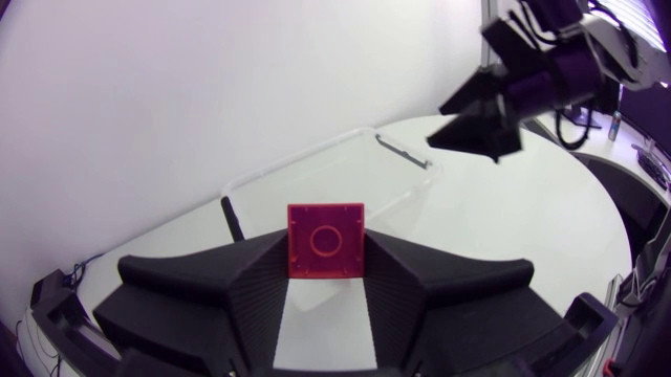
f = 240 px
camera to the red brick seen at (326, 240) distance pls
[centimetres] The z-distance from the camera to the red brick seen at (326, 240) is 9.7 cm.
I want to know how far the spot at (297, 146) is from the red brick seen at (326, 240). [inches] The vector from the spot at (297, 146) to the red brick seen at (326, 240) has a length of 23.9 in.
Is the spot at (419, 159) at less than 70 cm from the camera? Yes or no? yes
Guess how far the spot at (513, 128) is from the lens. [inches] The spot at (513, 128) sits 7.0 in from the camera.
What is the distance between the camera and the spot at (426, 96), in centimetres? The z-distance from the camera to the spot at (426, 96) is 92.0 cm.
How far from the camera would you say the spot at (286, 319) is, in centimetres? The z-distance from the camera to the spot at (286, 319) is 32.0 cm.
